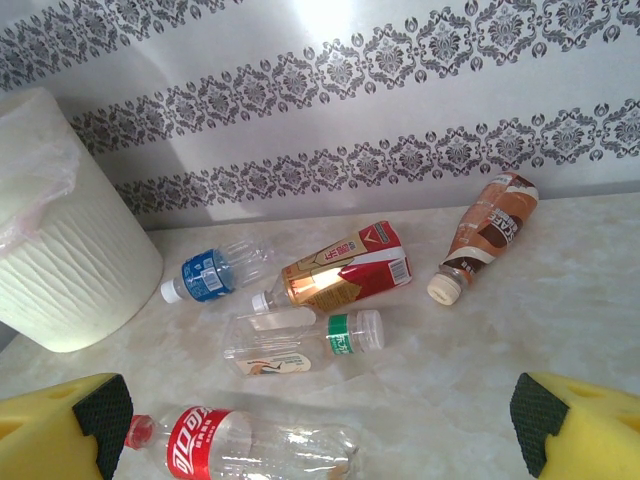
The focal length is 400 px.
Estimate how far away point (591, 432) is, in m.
0.07
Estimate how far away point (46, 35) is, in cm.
53.6
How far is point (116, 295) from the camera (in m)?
0.56
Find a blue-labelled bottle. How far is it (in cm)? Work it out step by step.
Position in the image: (225, 269)
Edges: (162, 295), (270, 250)
Apparent size = √((270 - 162)² + (295 - 250)²) = 117 px
True size ≈ 16.0 cm
Distance = focal length · true size / apparent size = 400 · 16.0 / 117 = 54.7 cm
